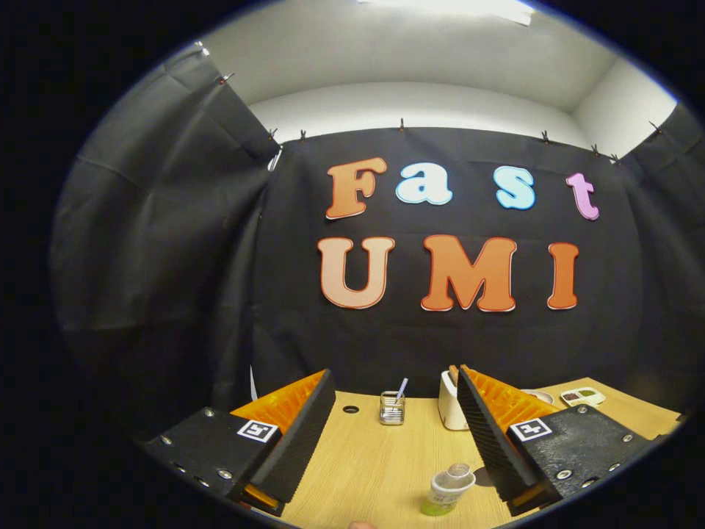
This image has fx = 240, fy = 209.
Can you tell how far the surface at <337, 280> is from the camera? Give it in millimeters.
I'd estimate 901 millimeters.
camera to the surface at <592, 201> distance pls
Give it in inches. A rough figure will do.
The depth is 28 inches.
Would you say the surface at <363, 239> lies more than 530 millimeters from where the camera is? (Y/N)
Y.
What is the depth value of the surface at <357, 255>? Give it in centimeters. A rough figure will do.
Its depth is about 90 centimeters.
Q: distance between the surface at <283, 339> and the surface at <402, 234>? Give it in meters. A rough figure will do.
Close to 0.67 meters.
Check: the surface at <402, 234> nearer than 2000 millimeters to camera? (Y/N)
Y.
